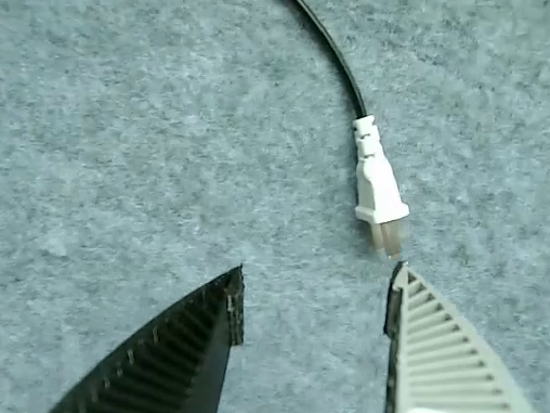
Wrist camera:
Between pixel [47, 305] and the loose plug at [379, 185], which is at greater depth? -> pixel [47, 305]
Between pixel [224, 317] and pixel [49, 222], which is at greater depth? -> pixel [49, 222]
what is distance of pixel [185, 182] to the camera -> 7.8 in
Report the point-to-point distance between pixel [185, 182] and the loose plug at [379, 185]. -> 3.0 in
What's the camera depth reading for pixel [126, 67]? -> 7.3 in
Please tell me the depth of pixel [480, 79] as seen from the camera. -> 7.2 in
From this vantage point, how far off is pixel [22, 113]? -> 7.5 in
